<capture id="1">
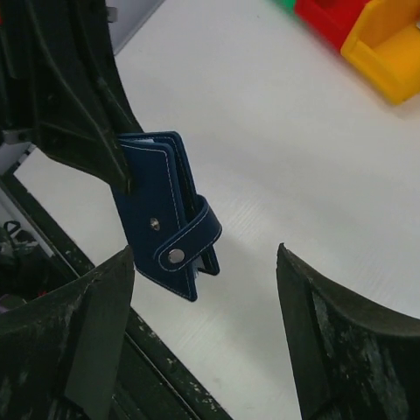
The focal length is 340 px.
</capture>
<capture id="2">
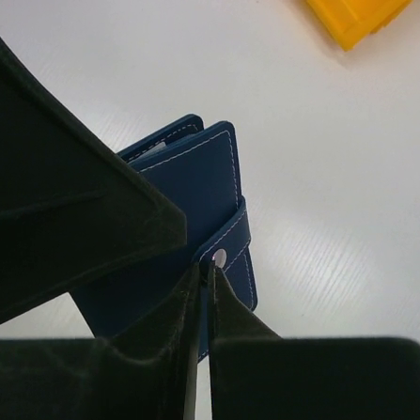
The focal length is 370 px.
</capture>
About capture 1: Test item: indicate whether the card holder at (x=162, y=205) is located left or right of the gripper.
left

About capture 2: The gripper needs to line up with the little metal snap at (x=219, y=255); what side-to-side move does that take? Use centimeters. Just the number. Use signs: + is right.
0.6

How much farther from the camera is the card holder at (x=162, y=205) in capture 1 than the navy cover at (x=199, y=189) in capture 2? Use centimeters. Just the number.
6.7

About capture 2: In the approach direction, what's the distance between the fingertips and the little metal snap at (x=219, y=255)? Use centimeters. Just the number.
0.8

